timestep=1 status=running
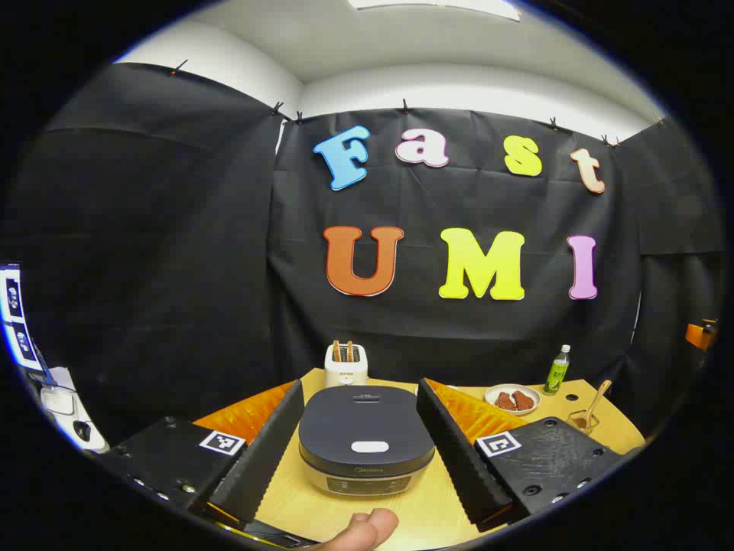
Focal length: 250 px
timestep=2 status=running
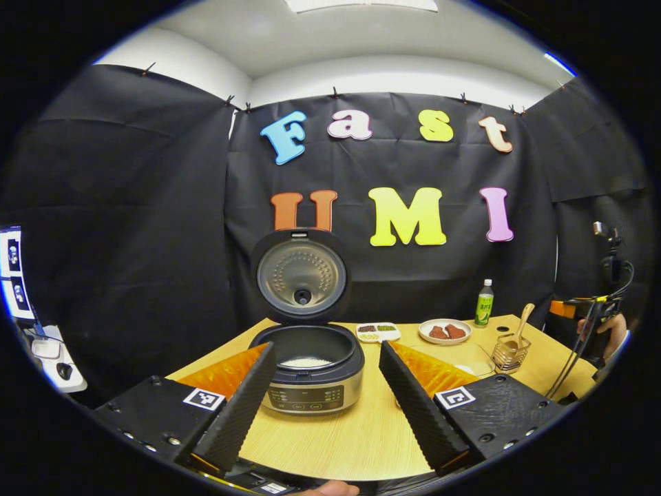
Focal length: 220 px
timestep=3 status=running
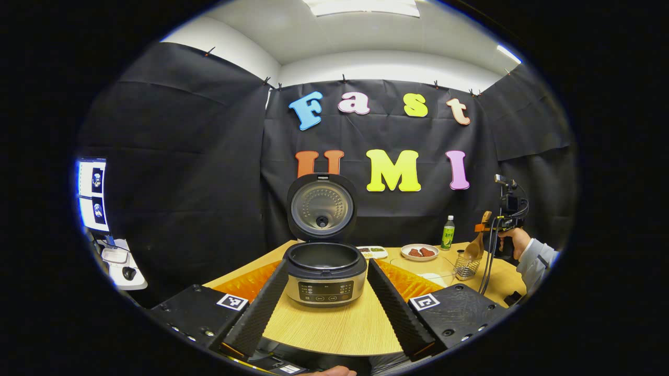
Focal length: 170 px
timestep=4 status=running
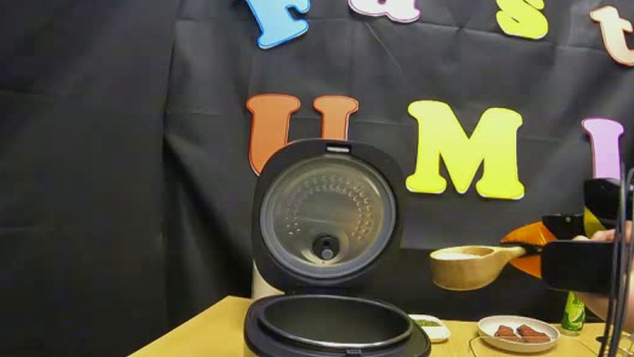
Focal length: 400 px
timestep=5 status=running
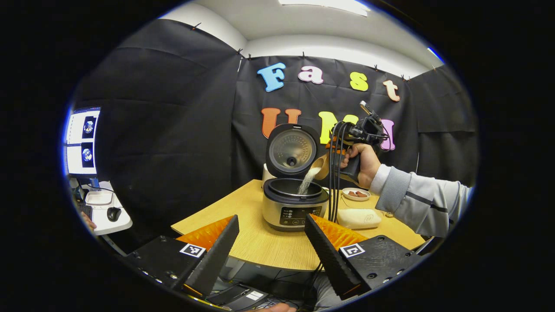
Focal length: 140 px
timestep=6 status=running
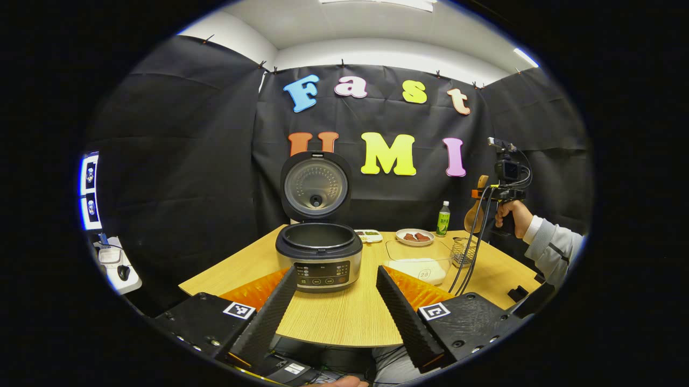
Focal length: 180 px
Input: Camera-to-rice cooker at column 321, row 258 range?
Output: about 12.5in
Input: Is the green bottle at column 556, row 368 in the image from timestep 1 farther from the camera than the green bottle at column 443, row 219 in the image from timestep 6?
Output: no
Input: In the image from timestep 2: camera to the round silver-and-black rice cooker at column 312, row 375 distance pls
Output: about 10.9in
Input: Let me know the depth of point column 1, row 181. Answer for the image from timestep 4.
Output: about 24.4in
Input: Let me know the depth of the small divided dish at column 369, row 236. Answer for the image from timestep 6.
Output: about 30.8in
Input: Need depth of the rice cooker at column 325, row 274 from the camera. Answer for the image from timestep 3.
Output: about 12.2in
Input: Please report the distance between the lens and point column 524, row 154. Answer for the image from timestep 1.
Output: about 29.7in
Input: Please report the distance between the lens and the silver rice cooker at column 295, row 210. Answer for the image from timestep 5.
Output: about 13.5in
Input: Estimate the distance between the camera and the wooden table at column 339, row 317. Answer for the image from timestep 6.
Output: about 10.4in
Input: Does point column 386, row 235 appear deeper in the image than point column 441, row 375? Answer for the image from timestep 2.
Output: yes
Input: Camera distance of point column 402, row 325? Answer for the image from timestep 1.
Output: about 34.1in
